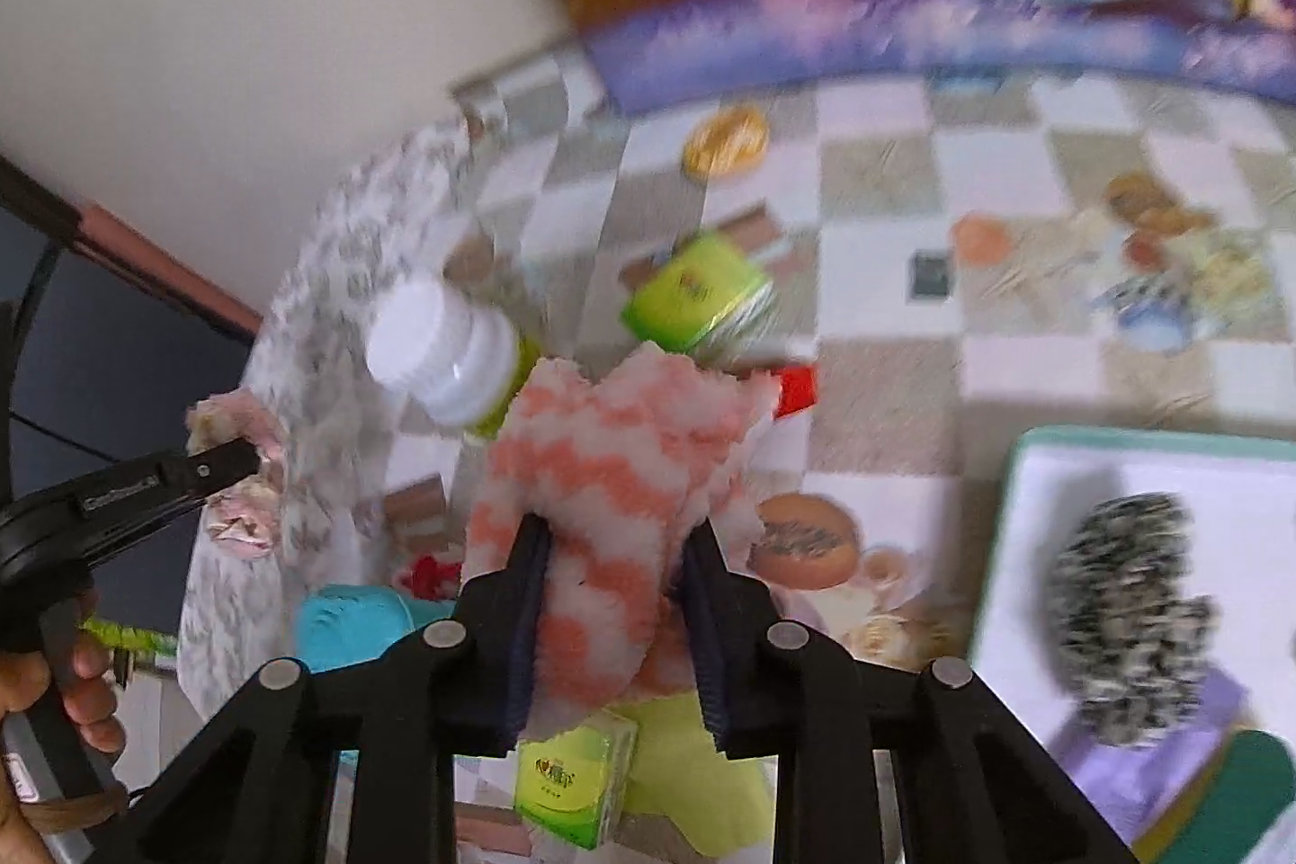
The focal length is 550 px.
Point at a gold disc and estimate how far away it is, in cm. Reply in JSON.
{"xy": [725, 138], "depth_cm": 28.4}
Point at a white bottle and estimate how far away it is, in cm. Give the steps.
Pixel: (454, 360)
Endpoints: (415, 402), (471, 300)
Apparent span = sqrt((471 - 415)^2 + (402 - 300)^2) = 116 px
True span: about 5.0 cm
Distance = focal length * true span / apparent span = 550 * 5.0 / 116 = 23.7 cm
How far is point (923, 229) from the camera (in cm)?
22.3
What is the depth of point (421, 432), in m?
0.345
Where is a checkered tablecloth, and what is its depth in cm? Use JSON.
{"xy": [887, 238], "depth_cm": 23.1}
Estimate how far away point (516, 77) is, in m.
0.408
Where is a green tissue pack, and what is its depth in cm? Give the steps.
Pixel: (697, 295)
Endpoints: (662, 266), (740, 344)
Apparent span = sqrt((740 - 662)^2 + (344 - 266)^2) = 110 px
True span: about 5.3 cm
Distance = focal length * true span / apparent span = 550 * 5.3 / 110 = 26.5 cm
